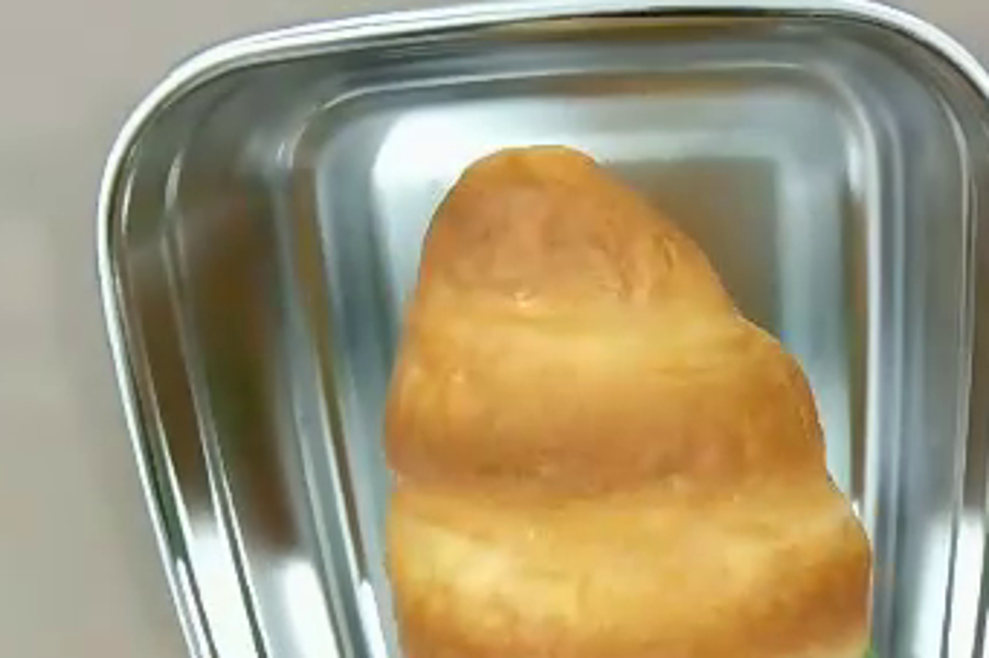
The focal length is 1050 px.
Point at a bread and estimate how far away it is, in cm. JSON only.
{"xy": [630, 543], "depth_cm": 9.7}
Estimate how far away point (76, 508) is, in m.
0.212
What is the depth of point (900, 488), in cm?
19.9
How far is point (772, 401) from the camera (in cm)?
10.3
